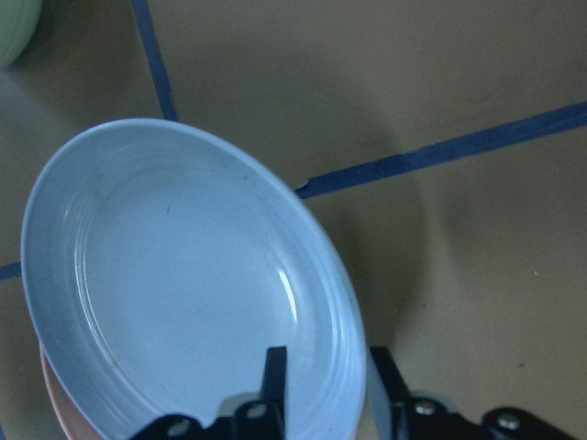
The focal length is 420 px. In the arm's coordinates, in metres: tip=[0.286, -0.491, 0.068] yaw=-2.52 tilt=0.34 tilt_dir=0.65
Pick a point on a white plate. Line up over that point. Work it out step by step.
White plate: pixel (174, 261)
Going straight down, the gripper lands at: (350, 339)
Error right in the picture ≈ -0.099 m
Error up in the picture ≈ 0.030 m
Picture right, in the arm's axes = (cos(yaw), sin(yaw)) = (cos(-2.52), sin(-2.52)) = (-0.813, -0.582)
Picture up, in the arm's axes = (-sin(yaw), cos(yaw)) = (0.582, -0.813)
Move = error right × picture right + error up × picture up = -0.099 × (-0.813, -0.582) + 0.030 × (0.582, -0.813) = (0.098, 0.033) m
New position = tip + move = (0.286, -0.491) + (0.098, 0.033) = (0.384, -0.458) m
Distance to move = √(0.098² + 0.033²) = 0.103 m
Lined up already (within 0.02 m)? 0.103 ≥ 0.02, so no
